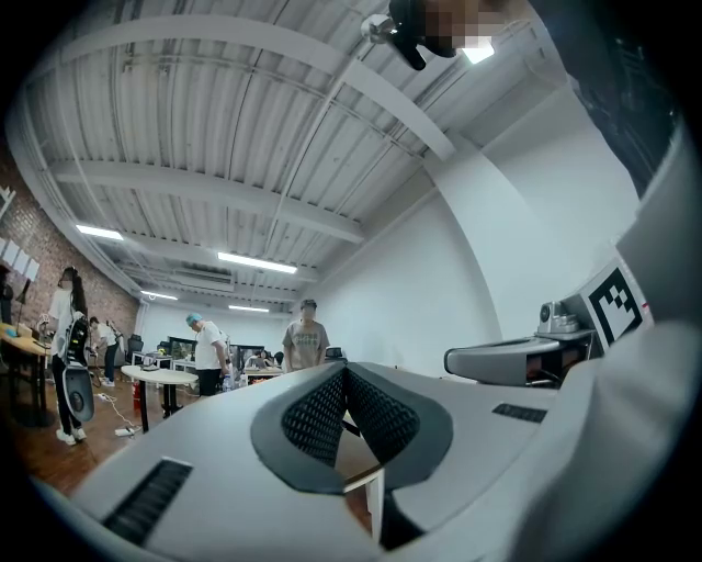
**Question:** Compute the depth of point x=250, y=318 in camera coordinates.
[A] 2.33 m
[B] 9.33 m
[C] 4.66 m
[D] 18.68 m
**Answer:** [C]

**Question:** Compute the depth of point x=314, y=221 in camera coordinates.
[A] 1.44 m
[B] 2.10 m
[C] 3.05 m
**Answer:** [B]

**Question:** Compute the depth of point x=309, y=328 in camera coordinates.
[A] 3.13 m
[B] 1.92 m
**Answer:** [B]

**Question:** Compute the depth of point x=305, y=169 in camera coordinates.
[A] 1.72 m
[B] 0.96 m
[C] 3.10 m
[D] 0.53 m
**Answer:** [A]

**Question:** Compute the depth of point x=355, y=126 in camera coordinates.
[A] 0.91 m
[B] 1.90 m
[C] 0.63 m
[D] 1.32 m
**Answer:** [D]

**Question:** Compute the depth of point x=222, y=300 in camera coordinates.
[A] 2.67 m
[B] 4.35 m
**Answer:** [B]

